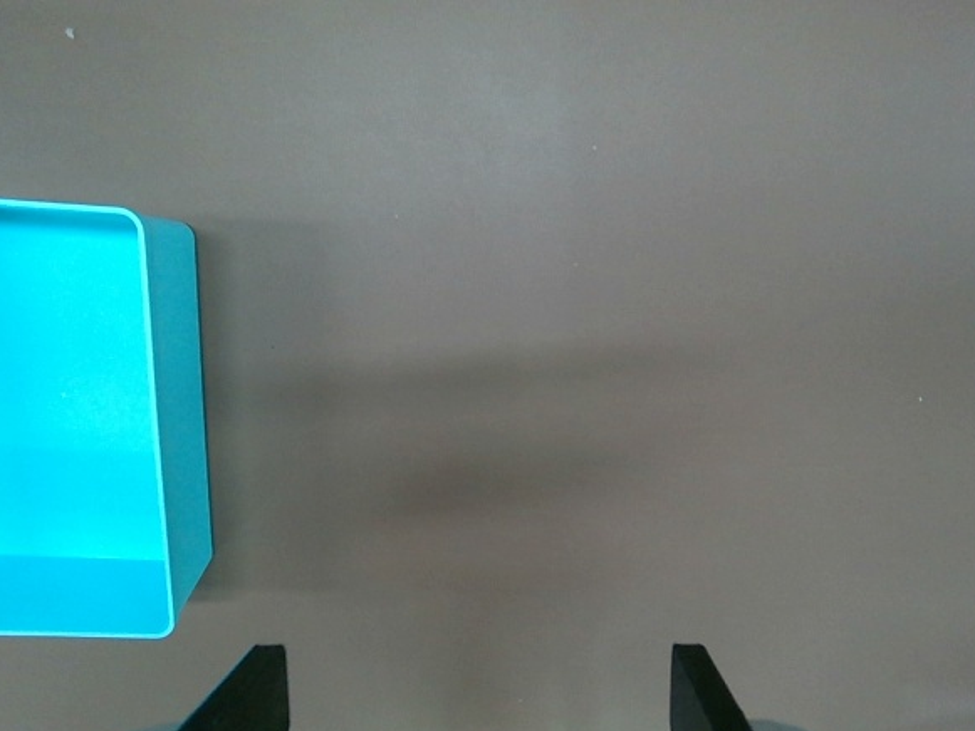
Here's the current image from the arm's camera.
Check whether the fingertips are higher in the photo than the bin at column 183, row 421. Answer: No
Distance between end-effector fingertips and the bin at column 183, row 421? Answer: Approximately 0.418 meters
